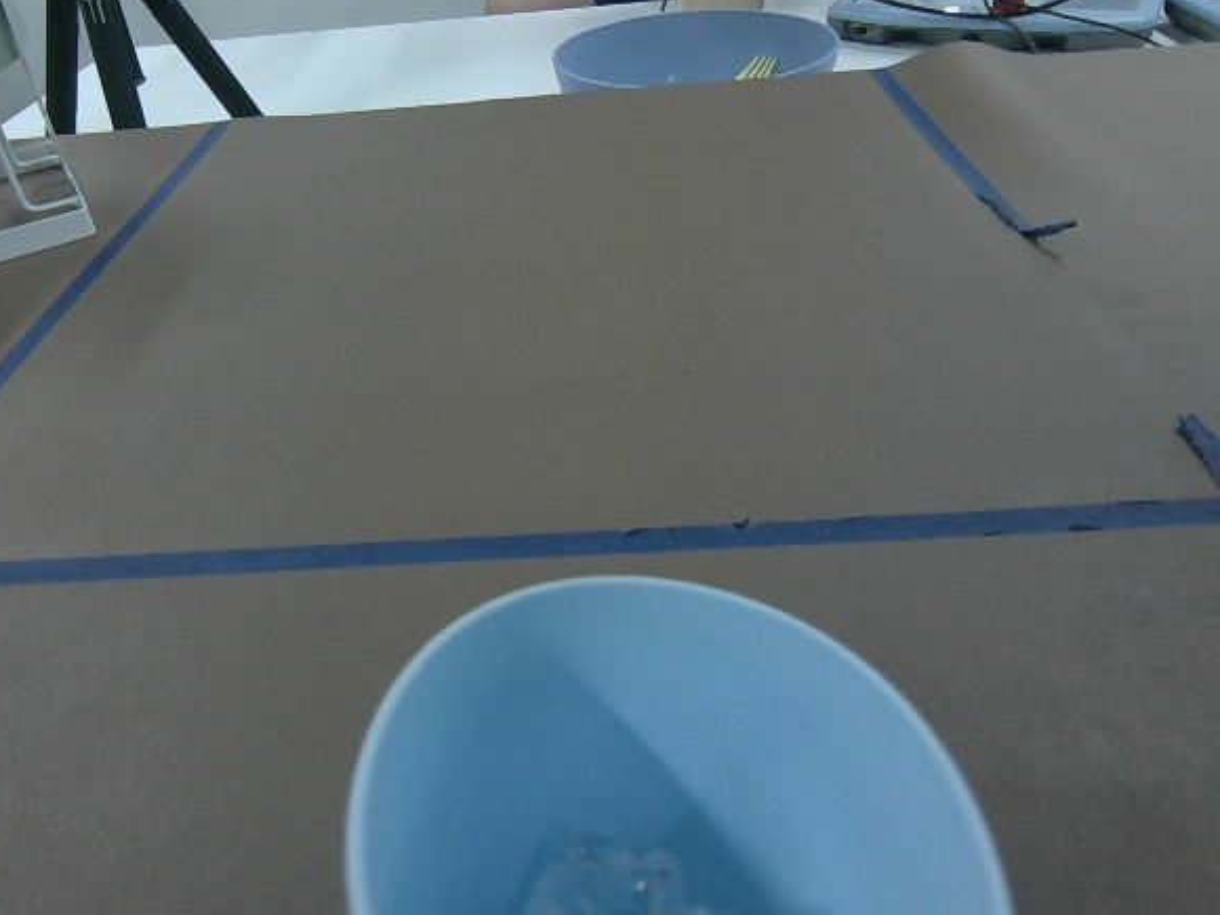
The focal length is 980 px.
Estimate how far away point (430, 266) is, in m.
0.42
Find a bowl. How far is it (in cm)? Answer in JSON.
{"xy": [684, 47], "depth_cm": 75.4}
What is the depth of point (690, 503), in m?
0.28
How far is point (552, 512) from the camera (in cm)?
28.4
